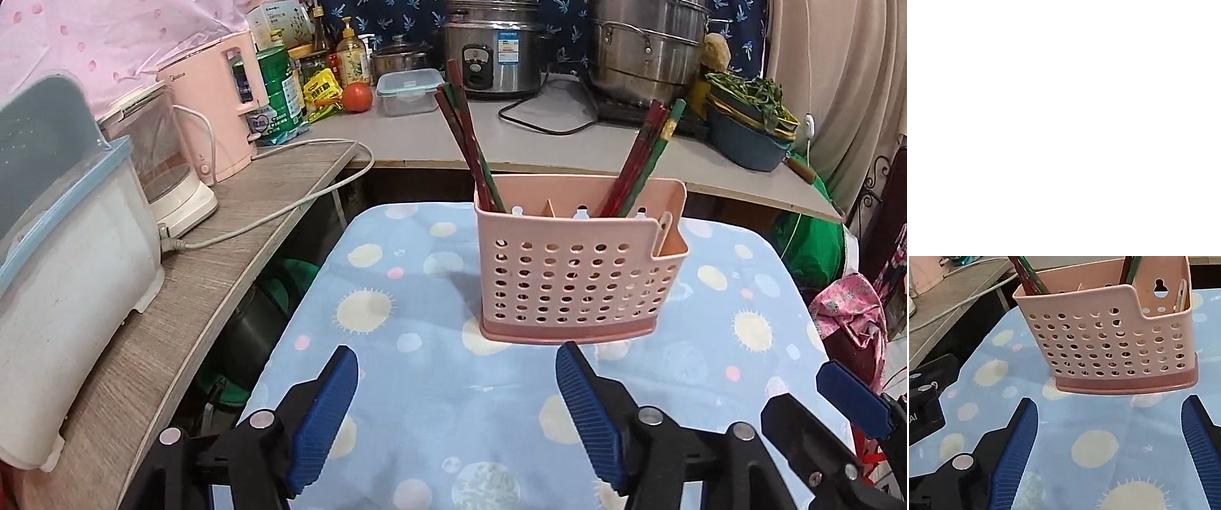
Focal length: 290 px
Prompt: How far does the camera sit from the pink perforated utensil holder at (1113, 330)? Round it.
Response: 11 inches

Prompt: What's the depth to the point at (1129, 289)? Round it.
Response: 10 inches

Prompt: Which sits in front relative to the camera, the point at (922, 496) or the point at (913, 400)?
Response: the point at (922, 496)

